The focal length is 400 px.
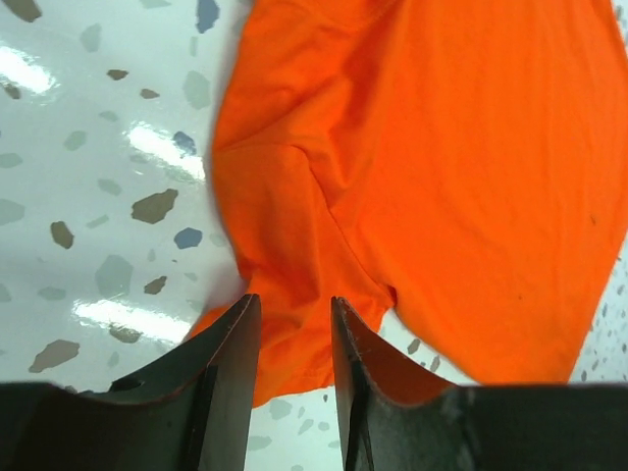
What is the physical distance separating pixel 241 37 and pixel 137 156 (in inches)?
3.44

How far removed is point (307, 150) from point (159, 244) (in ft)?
0.317

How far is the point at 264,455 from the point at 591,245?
0.478m

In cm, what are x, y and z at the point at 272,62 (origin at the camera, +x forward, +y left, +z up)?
(23.2, 2.4, 10.1)

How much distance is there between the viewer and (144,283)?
21.6 centimetres

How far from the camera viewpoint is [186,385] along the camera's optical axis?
6.9cm

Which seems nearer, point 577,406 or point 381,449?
point 577,406

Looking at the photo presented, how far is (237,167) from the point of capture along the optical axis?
0.712 feet

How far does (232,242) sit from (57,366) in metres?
0.109

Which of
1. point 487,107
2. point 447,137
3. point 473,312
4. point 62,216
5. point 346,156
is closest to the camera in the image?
point 62,216

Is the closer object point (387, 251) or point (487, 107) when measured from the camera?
point (387, 251)

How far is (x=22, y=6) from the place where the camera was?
17.3 centimetres

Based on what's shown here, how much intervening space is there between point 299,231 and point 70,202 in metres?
0.114

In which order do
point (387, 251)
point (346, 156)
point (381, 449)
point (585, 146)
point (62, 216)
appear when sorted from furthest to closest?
point (585, 146) > point (387, 251) > point (346, 156) > point (62, 216) > point (381, 449)

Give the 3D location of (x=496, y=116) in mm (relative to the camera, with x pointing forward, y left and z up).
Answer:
(364, -169, 109)

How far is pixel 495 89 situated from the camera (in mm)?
357

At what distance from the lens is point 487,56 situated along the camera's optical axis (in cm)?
34.4

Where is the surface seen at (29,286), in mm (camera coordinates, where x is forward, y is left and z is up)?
(187, 135, -24)

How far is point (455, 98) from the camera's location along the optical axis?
1.081 ft

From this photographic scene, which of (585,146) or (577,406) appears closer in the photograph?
(577,406)

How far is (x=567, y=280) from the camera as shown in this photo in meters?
0.483

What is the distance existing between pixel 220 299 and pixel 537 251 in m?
0.362

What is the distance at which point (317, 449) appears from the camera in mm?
300
